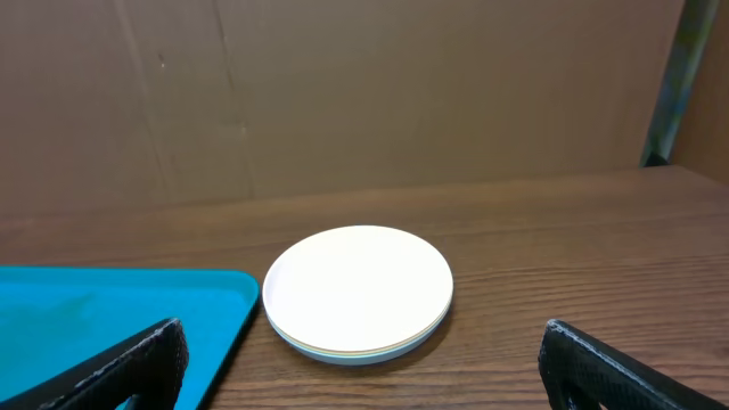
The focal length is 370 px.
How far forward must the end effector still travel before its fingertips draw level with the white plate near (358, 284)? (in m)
0.247 meters
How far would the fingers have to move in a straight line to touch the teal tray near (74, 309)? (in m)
0.445 meters
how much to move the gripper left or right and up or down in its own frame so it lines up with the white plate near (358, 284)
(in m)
Left: 0.005 meters; down: 0.167 meters
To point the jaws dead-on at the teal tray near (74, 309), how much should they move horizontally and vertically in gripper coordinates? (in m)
Left: 0.315 meters; down: 0.200 meters
